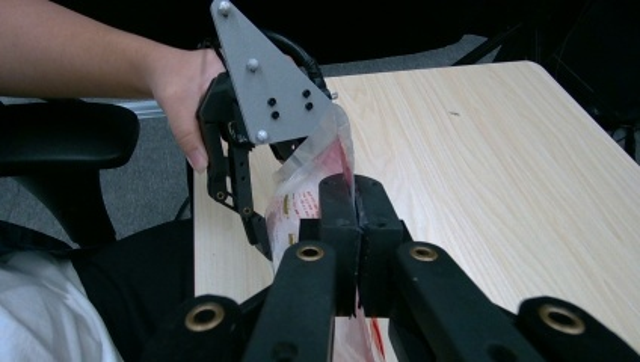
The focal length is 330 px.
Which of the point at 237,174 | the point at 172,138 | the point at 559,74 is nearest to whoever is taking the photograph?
the point at 237,174

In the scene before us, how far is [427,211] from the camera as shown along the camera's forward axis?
39.1 centimetres

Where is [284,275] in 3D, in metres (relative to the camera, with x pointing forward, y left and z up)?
(0.065, 0.007, -0.019)

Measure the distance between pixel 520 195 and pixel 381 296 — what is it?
0.406 meters

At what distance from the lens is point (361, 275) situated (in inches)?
3.27

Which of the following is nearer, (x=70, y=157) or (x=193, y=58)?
(x=193, y=58)

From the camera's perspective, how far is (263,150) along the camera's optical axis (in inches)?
16.92

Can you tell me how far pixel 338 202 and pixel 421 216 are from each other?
31.8 cm

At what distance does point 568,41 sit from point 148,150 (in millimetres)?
1592

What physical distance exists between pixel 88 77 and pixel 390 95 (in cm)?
38.3

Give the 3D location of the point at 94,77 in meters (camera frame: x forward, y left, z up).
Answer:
(0.279, 0.193, 0.088)

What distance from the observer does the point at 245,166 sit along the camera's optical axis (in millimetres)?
233

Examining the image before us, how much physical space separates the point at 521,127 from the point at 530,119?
1.06 inches

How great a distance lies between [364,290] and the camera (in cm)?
8.3

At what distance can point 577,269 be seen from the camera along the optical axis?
35.9cm

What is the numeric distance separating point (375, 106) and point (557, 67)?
121.6 cm

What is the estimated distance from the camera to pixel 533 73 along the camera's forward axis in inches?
22.07

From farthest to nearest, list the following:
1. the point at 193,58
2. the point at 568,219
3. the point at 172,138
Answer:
the point at 172,138, the point at 568,219, the point at 193,58

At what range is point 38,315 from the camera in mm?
282

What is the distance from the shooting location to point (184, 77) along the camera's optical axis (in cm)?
24.4

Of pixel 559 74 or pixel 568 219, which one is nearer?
pixel 568 219

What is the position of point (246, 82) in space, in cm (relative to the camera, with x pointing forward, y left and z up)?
(17.2, 3.8, 5.2)

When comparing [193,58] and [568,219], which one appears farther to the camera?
[568,219]
